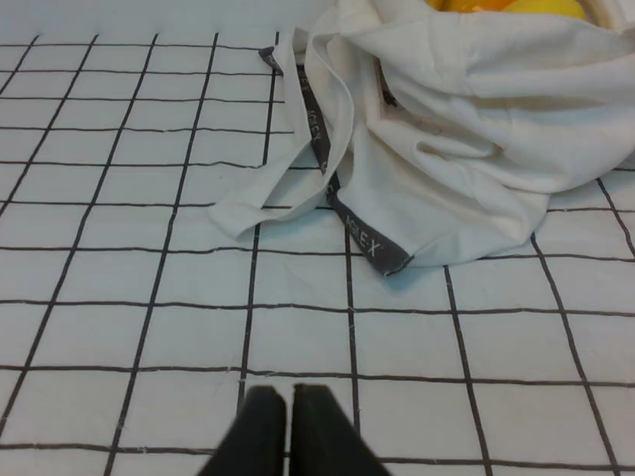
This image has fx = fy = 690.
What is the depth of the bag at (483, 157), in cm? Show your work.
Physical size ≈ 11.8 cm
Endpoints: (483, 12), (483, 255)
Size in the image = 255 − 12 = 243 px
Depth = focal length × physical size / size in the image = 690 × 11.8 / 243 = 33.5 cm
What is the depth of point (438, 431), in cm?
27.3
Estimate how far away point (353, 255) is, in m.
0.352
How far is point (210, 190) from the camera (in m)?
0.395
